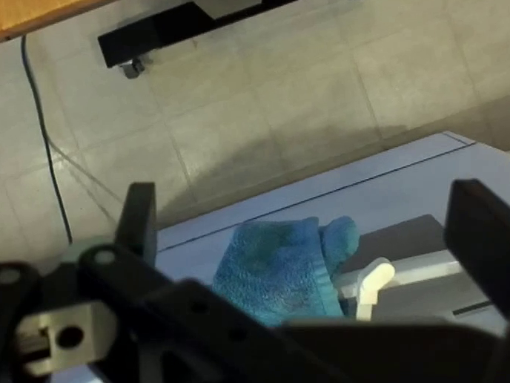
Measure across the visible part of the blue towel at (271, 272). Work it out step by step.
Real size ≈ 12.3 cm
Endpoints: (213, 277), (337, 268)
Size in the image = √((337 - 213)² + (277 - 268)²) = 124 px
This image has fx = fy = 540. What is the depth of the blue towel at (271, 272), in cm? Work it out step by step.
Distance = focal length × real size / size in the image = 540 × 12.3 / 124 = 53.6 cm
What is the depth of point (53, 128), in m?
1.338
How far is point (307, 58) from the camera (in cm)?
121.7
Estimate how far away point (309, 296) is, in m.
0.491
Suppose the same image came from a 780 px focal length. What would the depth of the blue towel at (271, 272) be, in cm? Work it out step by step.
Distance = focal length × real size / size in the image = 780 × 12.3 / 124 = 77.4 cm
